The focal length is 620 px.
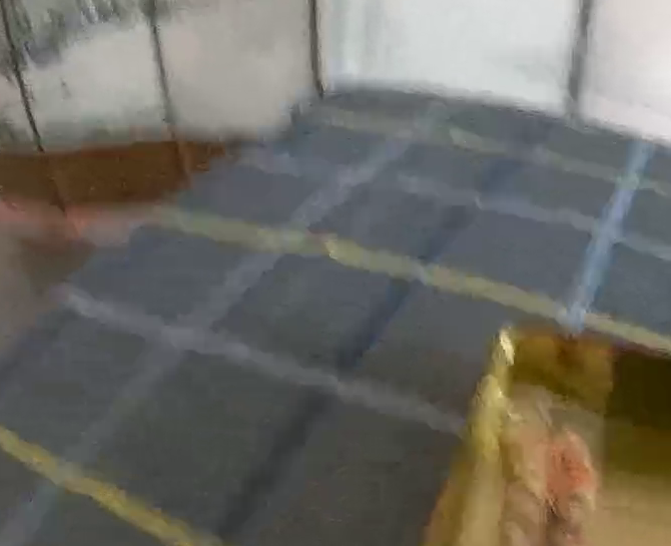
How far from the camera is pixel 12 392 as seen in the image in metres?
0.343

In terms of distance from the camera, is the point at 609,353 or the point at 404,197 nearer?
the point at 609,353

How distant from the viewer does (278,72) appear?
1.283 m

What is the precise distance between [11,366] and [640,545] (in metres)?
0.377

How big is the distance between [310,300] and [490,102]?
386 mm

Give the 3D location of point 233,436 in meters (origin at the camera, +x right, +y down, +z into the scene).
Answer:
(-0.051, 0.076, 0.291)

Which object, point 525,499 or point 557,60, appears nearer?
point 525,499

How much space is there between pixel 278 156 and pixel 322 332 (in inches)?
10.19

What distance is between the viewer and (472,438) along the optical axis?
0.718ft

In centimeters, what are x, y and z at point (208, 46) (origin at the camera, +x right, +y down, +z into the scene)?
(-30.6, -53.0, 134.1)

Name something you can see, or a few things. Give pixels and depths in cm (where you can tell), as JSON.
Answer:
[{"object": "clear snack packet", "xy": [549, 503]}, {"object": "plaid tabletop", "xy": [242, 433], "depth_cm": 29.3}]

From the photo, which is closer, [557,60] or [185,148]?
[557,60]

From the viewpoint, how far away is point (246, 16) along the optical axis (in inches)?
48.85

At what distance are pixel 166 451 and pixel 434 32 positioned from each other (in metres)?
0.996

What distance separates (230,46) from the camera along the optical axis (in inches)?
51.50

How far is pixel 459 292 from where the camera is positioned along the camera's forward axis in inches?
14.47

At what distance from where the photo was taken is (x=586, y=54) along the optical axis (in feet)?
3.261

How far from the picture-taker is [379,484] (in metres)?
0.259
